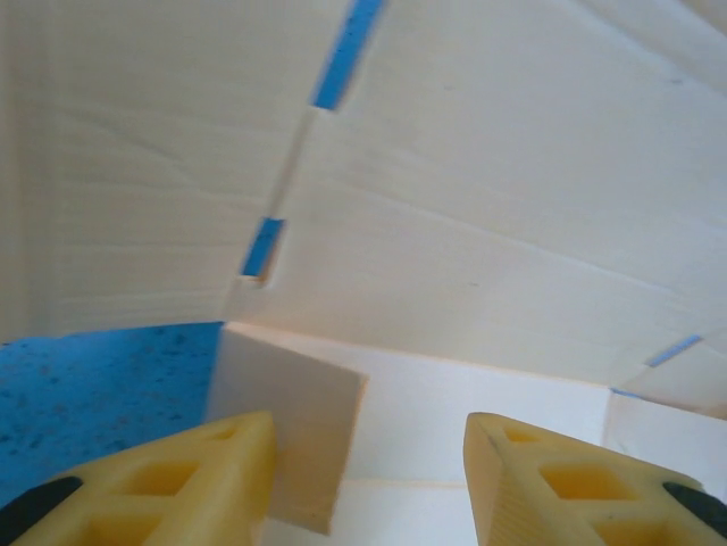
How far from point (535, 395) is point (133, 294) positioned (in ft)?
0.461

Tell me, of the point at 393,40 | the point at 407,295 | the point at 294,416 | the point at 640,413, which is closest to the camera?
the point at 393,40

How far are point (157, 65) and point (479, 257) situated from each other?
0.264ft

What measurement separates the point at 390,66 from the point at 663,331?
138 millimetres

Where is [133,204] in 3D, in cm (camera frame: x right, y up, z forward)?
(-4.1, 1.2, 7.9)

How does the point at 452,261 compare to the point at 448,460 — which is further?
the point at 448,460

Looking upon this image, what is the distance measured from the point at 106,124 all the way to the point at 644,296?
0.479 feet

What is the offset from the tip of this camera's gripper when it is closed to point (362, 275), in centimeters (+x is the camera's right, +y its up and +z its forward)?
(-0.1, 3.3, 1.7)

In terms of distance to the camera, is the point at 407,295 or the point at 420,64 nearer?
the point at 420,64

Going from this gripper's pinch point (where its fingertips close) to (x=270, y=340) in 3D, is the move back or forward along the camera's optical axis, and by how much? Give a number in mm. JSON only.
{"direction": "forward", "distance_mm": 21}

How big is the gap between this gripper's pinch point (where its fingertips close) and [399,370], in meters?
0.050

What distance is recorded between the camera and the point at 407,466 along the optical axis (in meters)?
0.148

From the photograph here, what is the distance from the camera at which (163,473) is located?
70mm

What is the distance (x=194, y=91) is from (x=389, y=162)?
0.122 ft

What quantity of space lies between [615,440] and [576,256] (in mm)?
108

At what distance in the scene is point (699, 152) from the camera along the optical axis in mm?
93

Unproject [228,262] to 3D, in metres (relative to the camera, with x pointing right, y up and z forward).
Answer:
(-0.029, 0.002, 0.096)

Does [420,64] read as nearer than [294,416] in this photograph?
Yes

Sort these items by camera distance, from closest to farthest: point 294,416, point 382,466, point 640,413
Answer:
point 294,416, point 382,466, point 640,413

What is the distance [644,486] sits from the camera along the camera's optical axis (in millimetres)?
61

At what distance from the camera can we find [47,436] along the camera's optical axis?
13.0 cm

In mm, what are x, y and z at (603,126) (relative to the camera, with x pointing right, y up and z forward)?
(47, 28, 86)

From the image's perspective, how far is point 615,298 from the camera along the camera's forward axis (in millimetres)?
134

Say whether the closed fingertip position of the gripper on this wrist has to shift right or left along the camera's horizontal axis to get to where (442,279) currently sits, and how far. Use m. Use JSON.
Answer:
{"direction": "right", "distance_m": 0.019}

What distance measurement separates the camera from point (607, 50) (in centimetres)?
7.1

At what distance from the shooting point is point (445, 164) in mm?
90

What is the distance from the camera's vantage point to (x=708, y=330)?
0.499 ft
